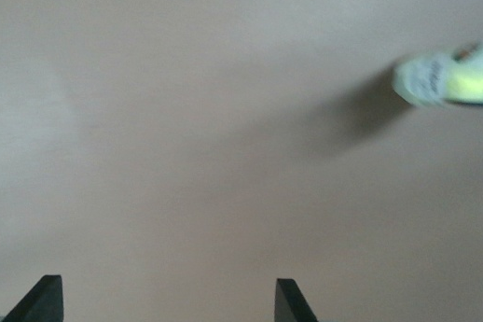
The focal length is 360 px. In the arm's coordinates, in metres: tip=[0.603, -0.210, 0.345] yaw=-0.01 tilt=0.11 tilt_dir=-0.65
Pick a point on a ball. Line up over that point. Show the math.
Ball: at (471, 83)
Spot straight below the gripper: (163, 169)
Error right in the image: about 0.355 m
Error up in the image: about 0.107 m
Image right, in the arm's axes = (cos(yaw), sin(yaw)) = (cos(-0.01), sin(-0.01)) = (1.000, -0.010)
Image up, in the arm's axes = (-sin(yaw), cos(yaw)) = (0.010, 1.000)
Move = error right * image right + error up * image up = 0.355 * (1.000, -0.010) + 0.107 * (0.010, 1.000) = (0.356, 0.103) m
Target = tip + move = (0.603, -0.210) + (0.356, 0.103) = (0.959, -0.107) m
Length of the move = sqrt(0.356^2 + 0.103^2) = 0.371 m
Already lined up (within 0.02 m)? 0.371 >= 0.02, so no
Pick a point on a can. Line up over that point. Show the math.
Can: at (441, 79)
Spot straight below the gripper: (163, 169)
Error right in the image: about 0.337 m
Error up in the image: about 0.112 m
Image right, in the arm's axes = (cos(yaw), sin(yaw)) = (cos(-0.01), sin(-0.01)) = (1.000, -0.010)
Image up, in the arm's axes = (-sin(yaw), cos(yaw)) = (0.010, 1.000)
Move = error right * image right + error up * image up = 0.337 * (1.000, -0.010) + 0.112 * (0.010, 1.000) = (0.338, 0.109) m
Target = tip + move = (0.603, -0.210) + (0.338, 0.109) = (0.941, -0.101) m
Length of the move = sqrt(0.338^2 + 0.109^2) = 0.355 m
Already lined up (within 0.02 m)? 0.355 >= 0.02, so no
